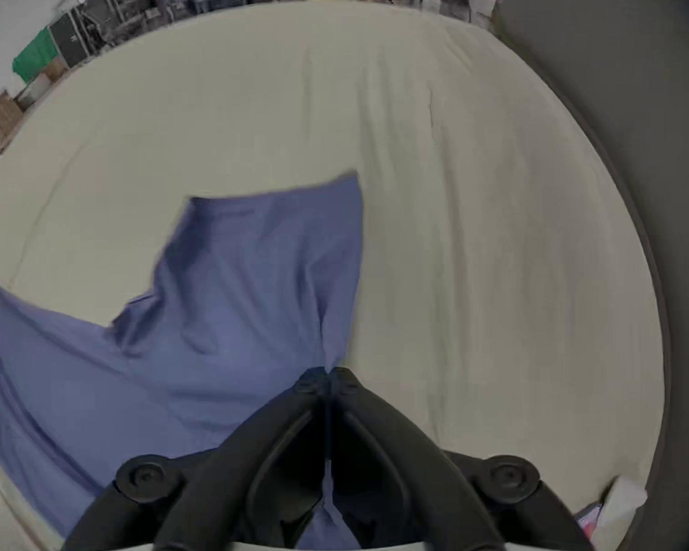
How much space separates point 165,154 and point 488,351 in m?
0.381

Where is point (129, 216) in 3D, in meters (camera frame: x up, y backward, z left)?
(0.059, -0.200, 0.220)

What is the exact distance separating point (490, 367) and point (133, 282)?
1.002ft

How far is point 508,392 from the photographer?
16.8 centimetres

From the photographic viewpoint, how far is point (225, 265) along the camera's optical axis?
0.212 metres

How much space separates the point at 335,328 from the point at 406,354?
54 millimetres

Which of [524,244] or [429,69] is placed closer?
[524,244]

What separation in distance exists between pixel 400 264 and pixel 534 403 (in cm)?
16.9

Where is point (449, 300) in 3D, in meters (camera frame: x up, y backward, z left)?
(-0.020, -0.191, -0.081)

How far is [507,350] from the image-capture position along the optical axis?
0.179 m

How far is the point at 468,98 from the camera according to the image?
11.81 inches

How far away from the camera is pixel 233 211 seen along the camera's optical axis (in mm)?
231

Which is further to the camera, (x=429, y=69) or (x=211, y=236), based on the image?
(x=429, y=69)

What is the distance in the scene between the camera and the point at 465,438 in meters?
0.155

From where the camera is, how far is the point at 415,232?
0.686 ft

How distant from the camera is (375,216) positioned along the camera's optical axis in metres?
0.212

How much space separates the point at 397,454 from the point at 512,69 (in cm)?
73.7

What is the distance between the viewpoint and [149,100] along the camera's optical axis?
0.281 metres

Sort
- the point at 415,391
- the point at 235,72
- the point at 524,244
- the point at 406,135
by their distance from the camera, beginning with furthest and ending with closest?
1. the point at 235,72
2. the point at 406,135
3. the point at 524,244
4. the point at 415,391

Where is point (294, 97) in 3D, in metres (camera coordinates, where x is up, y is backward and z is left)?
(0.223, -0.270, 0.059)

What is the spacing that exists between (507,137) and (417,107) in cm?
13.0

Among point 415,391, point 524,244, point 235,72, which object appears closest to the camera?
point 415,391

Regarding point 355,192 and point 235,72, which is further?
point 235,72
